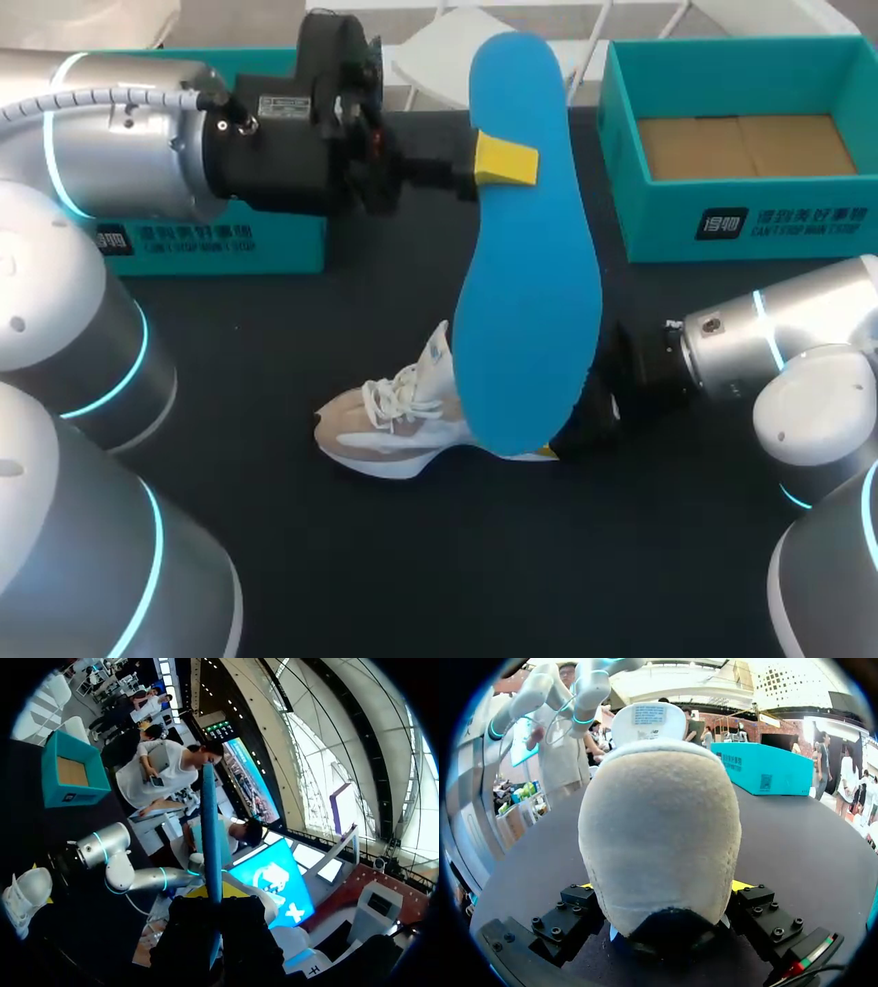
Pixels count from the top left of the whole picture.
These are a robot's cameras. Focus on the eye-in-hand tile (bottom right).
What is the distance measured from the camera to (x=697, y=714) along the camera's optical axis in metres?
5.220

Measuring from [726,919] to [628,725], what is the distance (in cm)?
17.9

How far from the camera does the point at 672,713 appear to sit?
109 millimetres

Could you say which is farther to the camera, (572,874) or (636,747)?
(572,874)

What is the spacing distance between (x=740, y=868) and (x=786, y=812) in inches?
8.79

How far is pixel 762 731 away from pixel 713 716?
2451 millimetres

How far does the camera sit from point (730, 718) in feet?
16.324

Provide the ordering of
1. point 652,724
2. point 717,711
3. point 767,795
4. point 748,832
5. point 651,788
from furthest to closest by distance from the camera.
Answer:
point 717,711 > point 767,795 > point 748,832 > point 652,724 > point 651,788

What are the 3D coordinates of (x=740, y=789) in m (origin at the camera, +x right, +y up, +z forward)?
(0.217, 0.111, 0.379)

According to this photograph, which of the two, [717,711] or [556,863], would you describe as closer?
[556,863]

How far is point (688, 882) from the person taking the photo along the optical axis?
0.161 feet

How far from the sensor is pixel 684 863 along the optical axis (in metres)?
0.048

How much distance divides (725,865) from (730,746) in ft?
1.609

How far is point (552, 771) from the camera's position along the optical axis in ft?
2.100

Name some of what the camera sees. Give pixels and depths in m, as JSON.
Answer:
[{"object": "white shoe", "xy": [658, 830], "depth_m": 0.046}]

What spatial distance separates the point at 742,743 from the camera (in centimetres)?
32.8

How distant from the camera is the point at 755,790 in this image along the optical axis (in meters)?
0.330

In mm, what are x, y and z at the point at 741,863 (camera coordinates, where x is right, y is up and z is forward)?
(86, -42, 148)
